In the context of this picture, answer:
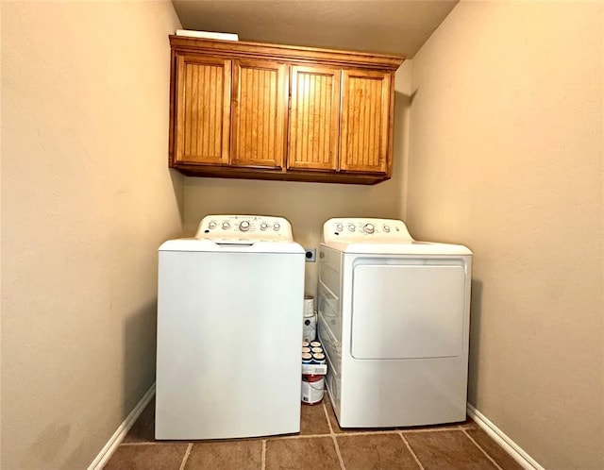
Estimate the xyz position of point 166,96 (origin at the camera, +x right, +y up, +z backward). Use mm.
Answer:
(-813, 830, -1636)

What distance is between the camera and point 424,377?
1287mm

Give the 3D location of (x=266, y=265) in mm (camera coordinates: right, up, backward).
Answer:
(-153, -132, -1176)

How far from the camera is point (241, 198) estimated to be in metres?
2.15

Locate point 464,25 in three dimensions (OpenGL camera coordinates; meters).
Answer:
(0.92, 1.19, -1.54)

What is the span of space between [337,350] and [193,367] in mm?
664

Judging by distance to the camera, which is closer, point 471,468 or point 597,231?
point 597,231

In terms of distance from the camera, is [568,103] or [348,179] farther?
[348,179]

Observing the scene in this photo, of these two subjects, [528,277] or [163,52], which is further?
[163,52]

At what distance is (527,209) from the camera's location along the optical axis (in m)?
1.12

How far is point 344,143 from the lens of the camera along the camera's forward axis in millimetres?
1810

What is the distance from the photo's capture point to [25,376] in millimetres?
732

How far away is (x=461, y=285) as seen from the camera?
1.31 metres

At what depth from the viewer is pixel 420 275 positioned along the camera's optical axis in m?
1.27

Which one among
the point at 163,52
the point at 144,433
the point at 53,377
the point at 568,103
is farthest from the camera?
the point at 163,52

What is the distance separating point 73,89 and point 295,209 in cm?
150

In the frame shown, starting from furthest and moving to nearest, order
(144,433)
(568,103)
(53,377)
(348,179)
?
1. (348,179)
2. (144,433)
3. (568,103)
4. (53,377)

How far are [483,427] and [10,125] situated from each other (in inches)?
82.0

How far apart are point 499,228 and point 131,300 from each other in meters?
1.74

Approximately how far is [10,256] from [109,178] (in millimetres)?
487

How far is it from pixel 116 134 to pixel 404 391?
1704 millimetres

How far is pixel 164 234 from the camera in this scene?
1680mm

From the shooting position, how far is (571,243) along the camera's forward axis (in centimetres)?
95
